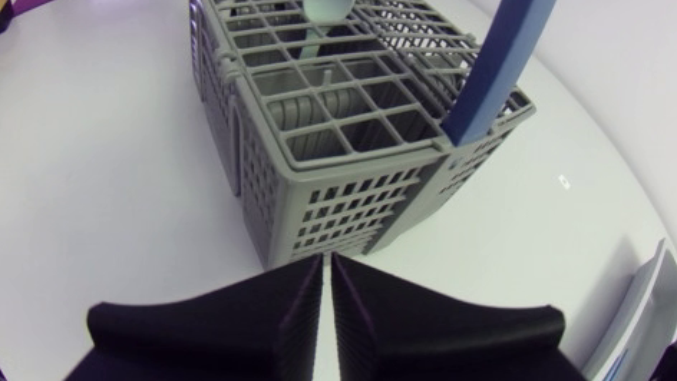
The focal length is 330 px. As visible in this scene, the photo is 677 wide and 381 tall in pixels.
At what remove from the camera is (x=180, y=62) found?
0.276 meters

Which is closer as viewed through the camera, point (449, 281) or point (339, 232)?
point (339, 232)

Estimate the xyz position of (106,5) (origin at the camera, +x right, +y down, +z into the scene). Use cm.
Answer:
(-32.1, -25.4, 31.1)

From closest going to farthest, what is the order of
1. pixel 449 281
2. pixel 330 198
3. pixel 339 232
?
pixel 330 198 < pixel 339 232 < pixel 449 281

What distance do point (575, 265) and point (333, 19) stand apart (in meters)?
0.310

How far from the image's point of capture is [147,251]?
0.179 meters

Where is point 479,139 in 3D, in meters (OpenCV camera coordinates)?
(0.062, -0.022, 0.132)

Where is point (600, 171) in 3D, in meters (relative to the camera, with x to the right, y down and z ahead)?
(0.386, -0.023, 0.366)

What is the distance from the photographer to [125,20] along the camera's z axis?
29.7cm

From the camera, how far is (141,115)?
0.760 ft

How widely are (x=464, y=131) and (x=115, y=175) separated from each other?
0.227 meters

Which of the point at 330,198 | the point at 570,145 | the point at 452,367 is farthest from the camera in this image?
the point at 570,145

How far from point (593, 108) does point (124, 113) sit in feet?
2.304

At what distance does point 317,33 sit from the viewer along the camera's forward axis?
5.85 inches

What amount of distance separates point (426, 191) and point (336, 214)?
4.9cm

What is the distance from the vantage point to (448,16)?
0.490m

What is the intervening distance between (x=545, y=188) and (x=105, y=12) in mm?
584

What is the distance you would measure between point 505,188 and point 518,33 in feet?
0.767

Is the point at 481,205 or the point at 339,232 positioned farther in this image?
the point at 481,205

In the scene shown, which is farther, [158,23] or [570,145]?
[570,145]

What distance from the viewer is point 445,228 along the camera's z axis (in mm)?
244

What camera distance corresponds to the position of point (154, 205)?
196mm

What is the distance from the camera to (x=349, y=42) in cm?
14.7
